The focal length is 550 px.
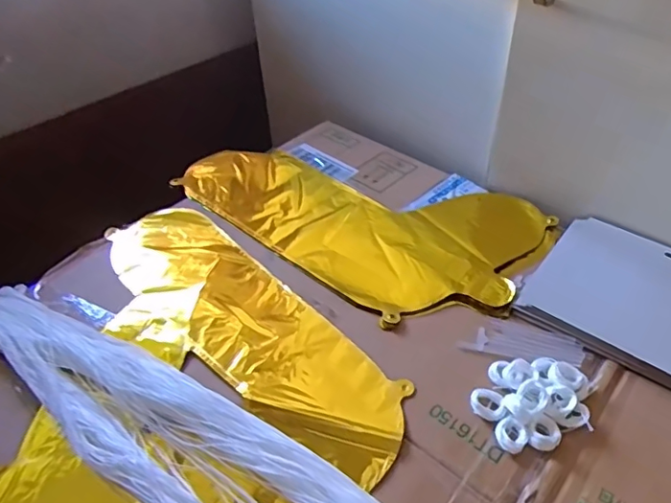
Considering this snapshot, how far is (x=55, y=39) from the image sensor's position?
88.7 centimetres

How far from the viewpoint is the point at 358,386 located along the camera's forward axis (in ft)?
1.533

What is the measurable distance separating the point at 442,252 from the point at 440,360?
0.137m

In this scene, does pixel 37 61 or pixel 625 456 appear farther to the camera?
pixel 37 61

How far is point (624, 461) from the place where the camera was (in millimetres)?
413

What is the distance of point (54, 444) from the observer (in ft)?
1.500

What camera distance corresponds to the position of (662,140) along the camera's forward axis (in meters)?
0.600

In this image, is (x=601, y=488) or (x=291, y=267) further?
(x=291, y=267)

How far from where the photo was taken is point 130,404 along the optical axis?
46.1 cm

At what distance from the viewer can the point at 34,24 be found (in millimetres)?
807

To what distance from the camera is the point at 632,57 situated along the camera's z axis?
0.568 meters

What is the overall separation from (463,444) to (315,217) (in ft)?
1.015

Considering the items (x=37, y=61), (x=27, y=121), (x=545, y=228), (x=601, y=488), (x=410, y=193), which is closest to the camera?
(x=601, y=488)

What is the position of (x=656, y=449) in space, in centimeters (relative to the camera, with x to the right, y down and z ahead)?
(24.9, 15.4, 41.9)

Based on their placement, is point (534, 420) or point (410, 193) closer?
point (534, 420)

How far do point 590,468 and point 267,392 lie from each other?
0.259 metres

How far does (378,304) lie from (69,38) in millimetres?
724

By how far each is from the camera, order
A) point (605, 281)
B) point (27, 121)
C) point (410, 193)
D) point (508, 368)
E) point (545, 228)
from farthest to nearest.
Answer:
point (27, 121) > point (410, 193) > point (545, 228) > point (605, 281) > point (508, 368)

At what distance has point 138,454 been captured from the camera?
429mm

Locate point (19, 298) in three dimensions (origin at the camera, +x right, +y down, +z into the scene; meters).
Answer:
(-0.309, 0.046, 0.571)

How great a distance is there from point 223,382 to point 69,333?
15.2 centimetres

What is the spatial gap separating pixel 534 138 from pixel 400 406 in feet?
1.150

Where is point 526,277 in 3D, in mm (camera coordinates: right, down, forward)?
(194, 26, 549)
